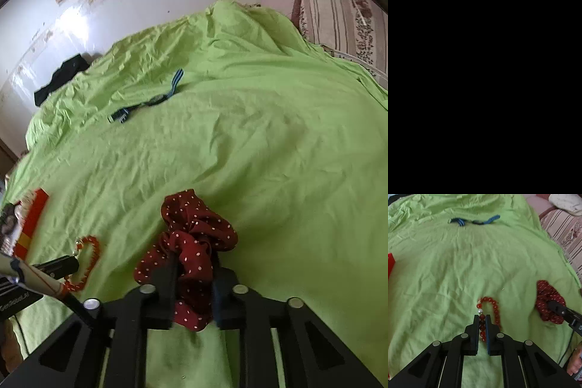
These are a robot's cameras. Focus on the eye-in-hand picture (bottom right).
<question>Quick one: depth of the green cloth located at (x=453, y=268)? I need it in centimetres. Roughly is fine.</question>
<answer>16 centimetres</answer>
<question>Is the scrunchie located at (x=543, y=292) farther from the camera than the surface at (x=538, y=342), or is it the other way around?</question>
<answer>the scrunchie located at (x=543, y=292)</answer>
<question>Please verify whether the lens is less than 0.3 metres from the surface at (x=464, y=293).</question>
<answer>yes</answer>
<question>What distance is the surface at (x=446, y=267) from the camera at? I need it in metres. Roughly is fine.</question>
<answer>0.16 metres</answer>
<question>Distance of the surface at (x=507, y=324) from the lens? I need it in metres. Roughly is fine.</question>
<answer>0.13 metres</answer>
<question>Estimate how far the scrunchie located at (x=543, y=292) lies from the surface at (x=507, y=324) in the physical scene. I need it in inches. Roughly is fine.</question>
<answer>4 inches</answer>
